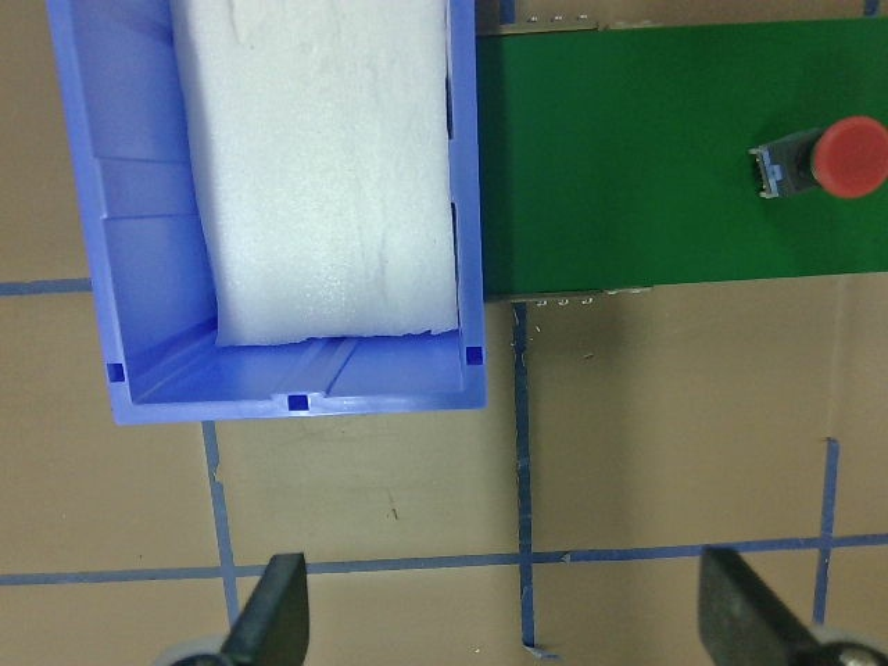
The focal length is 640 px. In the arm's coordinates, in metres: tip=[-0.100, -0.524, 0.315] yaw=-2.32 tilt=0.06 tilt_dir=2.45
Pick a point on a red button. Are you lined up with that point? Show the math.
Red button: at (847, 156)
Where the gripper would land: (472, 384)
Gap right in the image ≈ 0.196 m
Gap up in the image ≈ 0.114 m
Image right, in the arm's axes = (cos(yaw), sin(yaw)) = (cos(-2.32), sin(-2.32)) = (-0.681, -0.732)
Image up, in the arm's axes = (-sin(yaw), cos(yaw)) = (0.732, -0.681)
Move = gap right * image right + gap up * image up = 0.196 * (-0.681, -0.732) + 0.114 * (0.732, -0.681) = (-0.050, -0.221) m
Target = tip + move = (-0.100, -0.524) + (-0.050, -0.221) = (-0.150, -0.745) m
Distance to move = sqrt((-0.050)^2 + (-0.221)^2) = 0.227 m
Lined up (within 0.02 m)? 0.227 >= 0.02, so no
